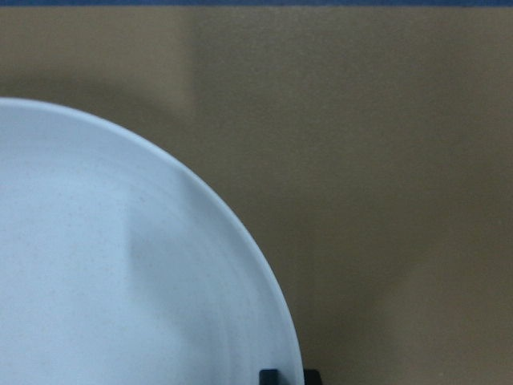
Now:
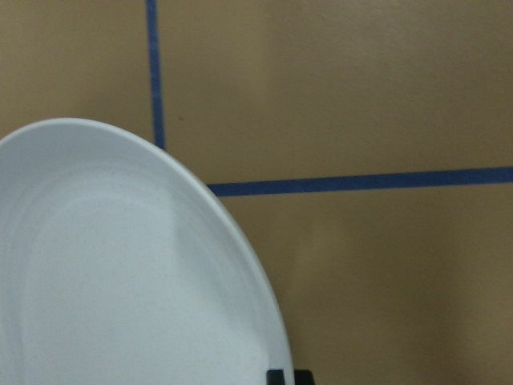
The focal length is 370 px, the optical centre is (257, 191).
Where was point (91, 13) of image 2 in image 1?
out of view
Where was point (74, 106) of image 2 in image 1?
out of view
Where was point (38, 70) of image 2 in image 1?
out of view
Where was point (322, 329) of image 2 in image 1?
out of view
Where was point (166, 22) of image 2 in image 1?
out of view
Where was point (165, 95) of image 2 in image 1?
out of view
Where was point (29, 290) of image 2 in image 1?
out of view
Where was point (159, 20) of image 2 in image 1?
out of view
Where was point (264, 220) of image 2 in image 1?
out of view
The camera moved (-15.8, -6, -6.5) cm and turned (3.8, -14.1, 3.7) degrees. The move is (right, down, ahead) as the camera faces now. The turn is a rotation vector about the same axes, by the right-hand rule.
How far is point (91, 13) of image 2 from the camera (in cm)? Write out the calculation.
Match in image 1: out of view, so can't triangulate
Estimated depth ≈ 31.1 cm
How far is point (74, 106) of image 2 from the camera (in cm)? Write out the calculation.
Match in image 1: out of view, so can't triangulate
Estimated depth ≈ 32.0 cm
